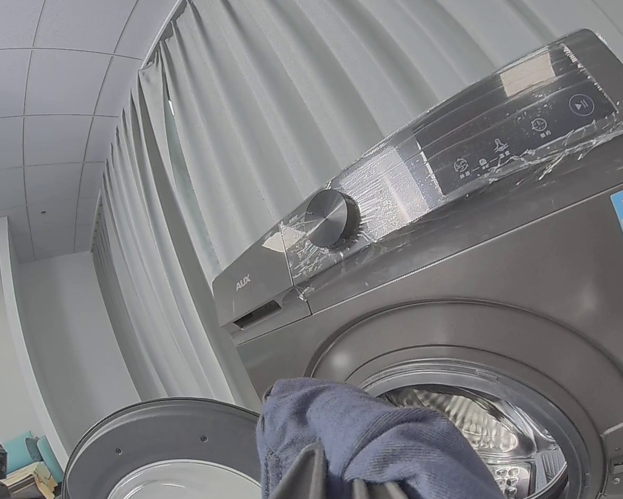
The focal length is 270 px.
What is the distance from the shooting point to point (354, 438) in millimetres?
72

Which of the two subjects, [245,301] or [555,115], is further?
[245,301]

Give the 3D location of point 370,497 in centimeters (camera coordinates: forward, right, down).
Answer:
(5.3, 1.5, 6.6)

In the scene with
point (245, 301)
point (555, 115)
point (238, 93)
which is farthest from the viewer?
point (238, 93)

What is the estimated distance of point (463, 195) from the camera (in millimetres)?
193

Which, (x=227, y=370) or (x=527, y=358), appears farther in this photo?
(x=227, y=370)

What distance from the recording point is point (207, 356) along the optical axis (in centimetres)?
133.9

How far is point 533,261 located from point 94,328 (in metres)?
4.63

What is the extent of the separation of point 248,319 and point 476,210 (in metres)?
0.34

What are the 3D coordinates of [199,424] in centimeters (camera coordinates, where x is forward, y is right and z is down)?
(30.7, -15.8, 22.9)

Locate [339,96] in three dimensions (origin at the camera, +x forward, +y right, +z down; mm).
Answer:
(894, 89, -528)

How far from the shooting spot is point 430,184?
0.21 meters

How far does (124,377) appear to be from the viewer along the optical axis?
3.15 meters

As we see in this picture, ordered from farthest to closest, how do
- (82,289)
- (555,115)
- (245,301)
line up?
(82,289), (245,301), (555,115)

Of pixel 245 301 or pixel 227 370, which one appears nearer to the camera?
pixel 245 301

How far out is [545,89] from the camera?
14.9cm

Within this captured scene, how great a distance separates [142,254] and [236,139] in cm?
112.0

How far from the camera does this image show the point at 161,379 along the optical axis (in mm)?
2029

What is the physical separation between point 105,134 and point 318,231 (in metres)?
2.94

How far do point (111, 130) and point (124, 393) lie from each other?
3.26 metres

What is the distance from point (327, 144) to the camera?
0.99m

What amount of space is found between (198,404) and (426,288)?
33.5cm

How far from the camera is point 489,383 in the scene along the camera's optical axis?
194 mm
